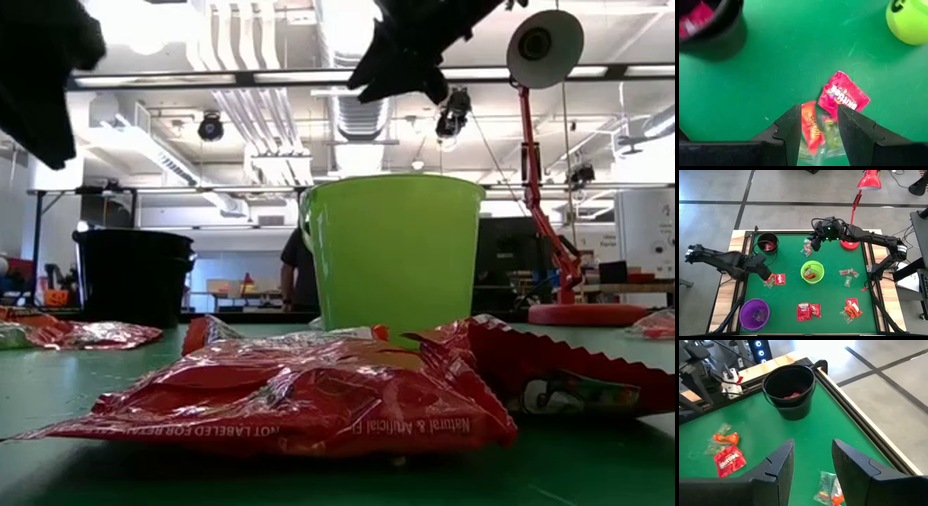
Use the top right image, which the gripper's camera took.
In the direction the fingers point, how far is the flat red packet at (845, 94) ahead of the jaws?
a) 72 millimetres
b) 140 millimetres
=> b)
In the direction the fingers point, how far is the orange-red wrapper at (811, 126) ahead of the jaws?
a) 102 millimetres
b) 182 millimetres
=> a)
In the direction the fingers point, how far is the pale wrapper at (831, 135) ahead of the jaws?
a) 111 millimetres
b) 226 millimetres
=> a)
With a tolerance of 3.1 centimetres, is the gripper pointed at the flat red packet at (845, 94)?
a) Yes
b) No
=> b)
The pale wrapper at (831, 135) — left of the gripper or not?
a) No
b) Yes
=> a)
